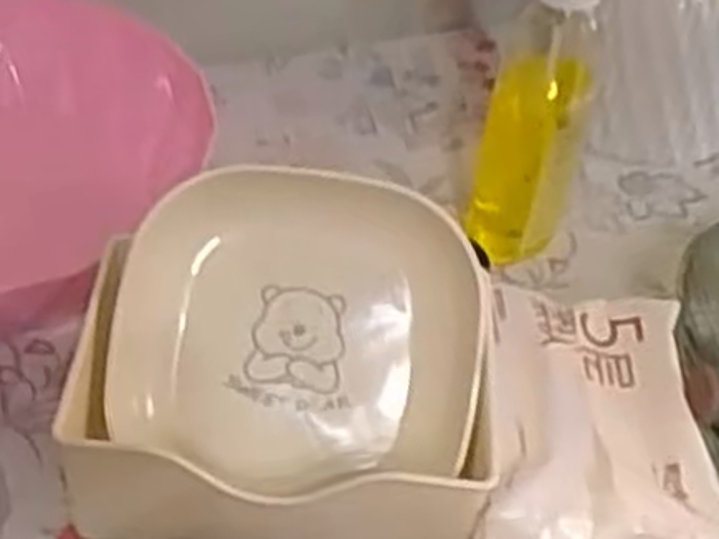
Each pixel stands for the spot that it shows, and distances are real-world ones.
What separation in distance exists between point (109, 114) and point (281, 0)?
0.158m

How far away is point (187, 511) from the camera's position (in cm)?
44.8

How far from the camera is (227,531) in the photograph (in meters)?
0.456

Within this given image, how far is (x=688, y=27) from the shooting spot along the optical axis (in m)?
0.634

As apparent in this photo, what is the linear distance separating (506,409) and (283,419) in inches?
3.59

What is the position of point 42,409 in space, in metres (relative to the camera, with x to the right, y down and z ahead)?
(-0.139, 0.061, 0.516)

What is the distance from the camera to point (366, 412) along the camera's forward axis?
495 millimetres

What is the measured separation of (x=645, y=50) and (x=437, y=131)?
0.117 metres

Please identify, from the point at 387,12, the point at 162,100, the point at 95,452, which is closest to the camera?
the point at 95,452

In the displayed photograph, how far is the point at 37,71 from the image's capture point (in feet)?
2.178

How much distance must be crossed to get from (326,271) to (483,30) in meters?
0.323

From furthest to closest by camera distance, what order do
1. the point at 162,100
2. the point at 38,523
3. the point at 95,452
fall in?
1. the point at 162,100
2. the point at 38,523
3. the point at 95,452

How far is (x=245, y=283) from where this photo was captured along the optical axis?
49.8 centimetres

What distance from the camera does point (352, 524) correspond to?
1.462ft

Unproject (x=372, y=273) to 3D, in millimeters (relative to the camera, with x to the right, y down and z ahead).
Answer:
(5, 2, 498)

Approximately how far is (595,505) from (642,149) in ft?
0.951

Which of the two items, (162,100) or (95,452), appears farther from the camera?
(162,100)

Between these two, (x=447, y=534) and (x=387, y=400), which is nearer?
(x=447, y=534)

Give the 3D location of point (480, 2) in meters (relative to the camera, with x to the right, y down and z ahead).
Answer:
(0.074, -0.166, 0.765)

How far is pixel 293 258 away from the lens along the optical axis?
0.495 meters

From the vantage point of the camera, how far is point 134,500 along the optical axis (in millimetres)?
447

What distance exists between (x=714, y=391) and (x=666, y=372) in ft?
0.093

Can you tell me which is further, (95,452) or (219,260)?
(219,260)
